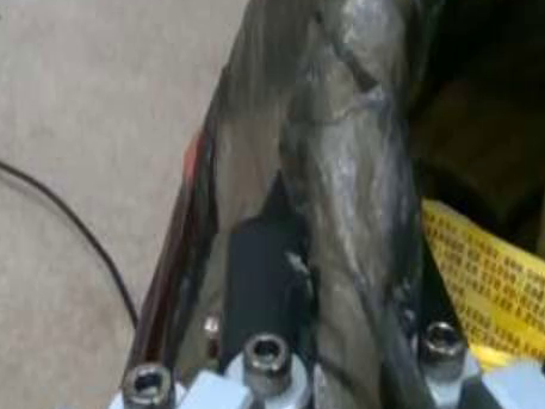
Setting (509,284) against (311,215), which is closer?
(311,215)

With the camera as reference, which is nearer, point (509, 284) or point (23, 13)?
point (509, 284)

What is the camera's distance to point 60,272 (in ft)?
1.886

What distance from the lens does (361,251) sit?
10.5cm

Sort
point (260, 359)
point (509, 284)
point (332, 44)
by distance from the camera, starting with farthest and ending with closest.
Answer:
point (509, 284), point (332, 44), point (260, 359)

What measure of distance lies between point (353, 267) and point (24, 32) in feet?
2.448

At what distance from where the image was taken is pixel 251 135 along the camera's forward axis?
0.171 meters

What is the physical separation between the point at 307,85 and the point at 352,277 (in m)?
0.034

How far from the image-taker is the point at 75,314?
551 mm

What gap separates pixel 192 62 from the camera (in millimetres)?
670

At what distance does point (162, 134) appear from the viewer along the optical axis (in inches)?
24.89

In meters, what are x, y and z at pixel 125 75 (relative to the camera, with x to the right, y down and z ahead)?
(-0.169, -0.112, 0.679)

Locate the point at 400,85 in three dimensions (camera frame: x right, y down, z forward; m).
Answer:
(0.025, -0.017, 0.117)

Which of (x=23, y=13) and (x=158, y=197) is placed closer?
(x=158, y=197)

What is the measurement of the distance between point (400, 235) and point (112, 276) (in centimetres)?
48.8

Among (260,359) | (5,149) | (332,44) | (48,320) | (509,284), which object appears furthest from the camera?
(5,149)

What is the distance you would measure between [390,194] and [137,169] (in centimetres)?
53.3

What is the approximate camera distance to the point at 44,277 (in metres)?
0.576

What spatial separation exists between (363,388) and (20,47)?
0.743 m

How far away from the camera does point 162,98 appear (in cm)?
65.4

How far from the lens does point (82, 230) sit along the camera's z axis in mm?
592

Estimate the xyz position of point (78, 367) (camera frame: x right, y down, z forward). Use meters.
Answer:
(-0.175, 0.112, 0.526)

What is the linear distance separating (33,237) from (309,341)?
0.555 metres
